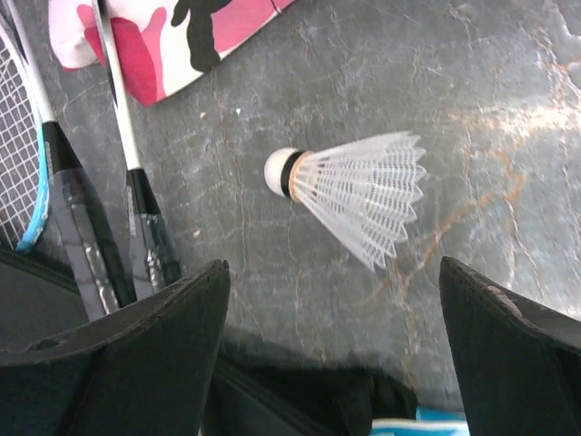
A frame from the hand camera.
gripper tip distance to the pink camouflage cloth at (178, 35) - 6 in.
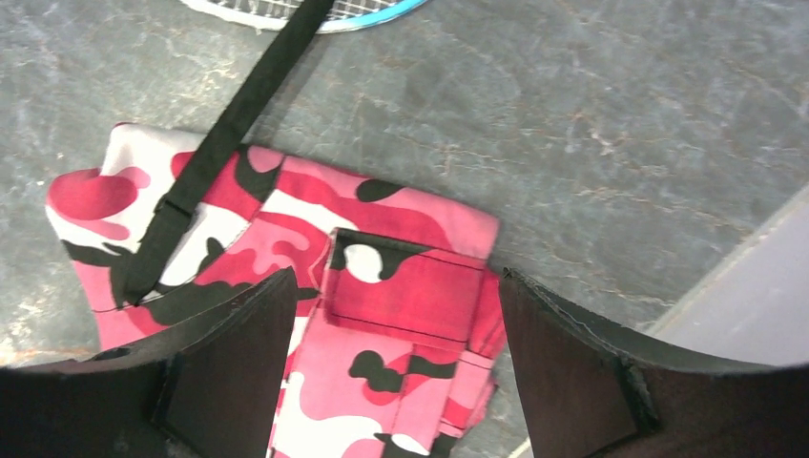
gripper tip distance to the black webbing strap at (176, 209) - 7 in.
